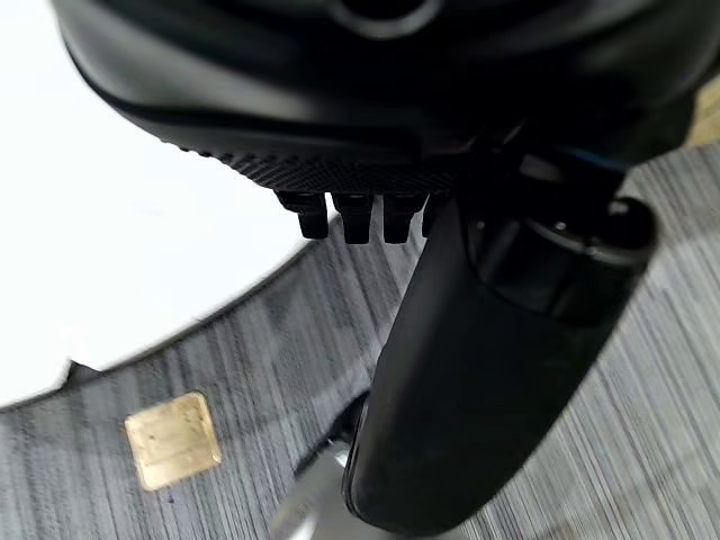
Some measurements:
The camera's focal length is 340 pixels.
From the camera, how far is pixel <631, 447>? A rough figure will do.

Around 0.61m.

Depth of pixel <385, 321> from the viewer? A rough figure will do.

Around 0.62m.

What distance separates pixel <219, 502> from the camera? A rough figure will do.

Around 0.54m.

Distance, pixel <219, 502> to pixel <656, 428>? A rough figure will do.

Around 0.77m.

